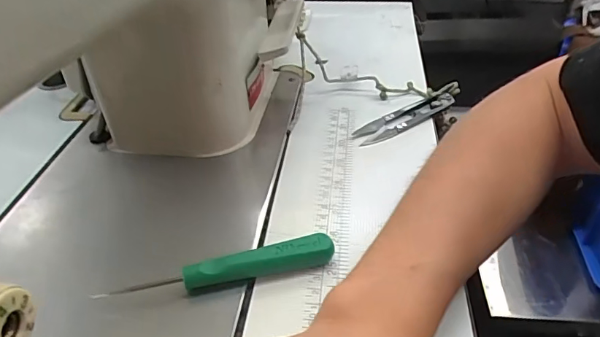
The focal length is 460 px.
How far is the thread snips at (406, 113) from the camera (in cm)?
39.6
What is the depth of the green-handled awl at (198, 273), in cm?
26.4
